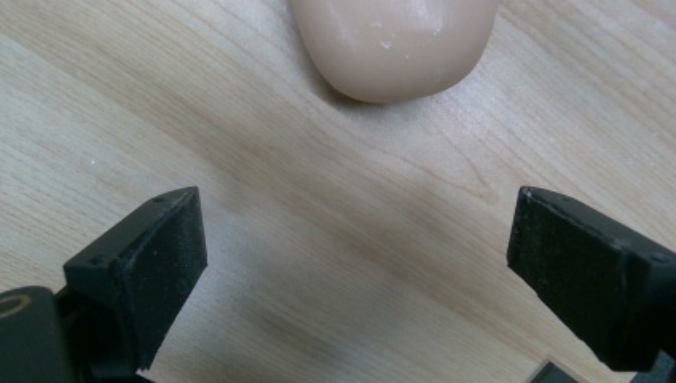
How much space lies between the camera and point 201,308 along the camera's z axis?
119 mm

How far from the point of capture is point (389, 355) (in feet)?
0.42

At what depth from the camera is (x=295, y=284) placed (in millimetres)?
120

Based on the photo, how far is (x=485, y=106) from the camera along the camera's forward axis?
0.11 m

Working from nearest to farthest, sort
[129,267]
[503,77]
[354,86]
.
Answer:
[129,267], [354,86], [503,77]

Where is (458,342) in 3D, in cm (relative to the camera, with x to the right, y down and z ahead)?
(4.5, 5.6, 12.8)

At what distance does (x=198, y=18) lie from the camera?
0.10m

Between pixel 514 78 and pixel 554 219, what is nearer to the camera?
pixel 554 219

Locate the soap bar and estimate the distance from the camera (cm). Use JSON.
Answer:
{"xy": [396, 43], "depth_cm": 8.4}

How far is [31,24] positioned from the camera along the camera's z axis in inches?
3.92

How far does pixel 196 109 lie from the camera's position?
0.351ft

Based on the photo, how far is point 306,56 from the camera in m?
0.11

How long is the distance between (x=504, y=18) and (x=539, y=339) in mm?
115

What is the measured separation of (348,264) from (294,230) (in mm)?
22

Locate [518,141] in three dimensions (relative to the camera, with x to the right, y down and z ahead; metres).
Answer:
(0.061, -0.017, 0.116)

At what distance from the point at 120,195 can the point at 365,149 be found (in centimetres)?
8.0

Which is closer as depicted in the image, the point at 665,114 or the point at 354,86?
the point at 354,86

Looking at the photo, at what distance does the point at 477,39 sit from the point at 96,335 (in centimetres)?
10.6
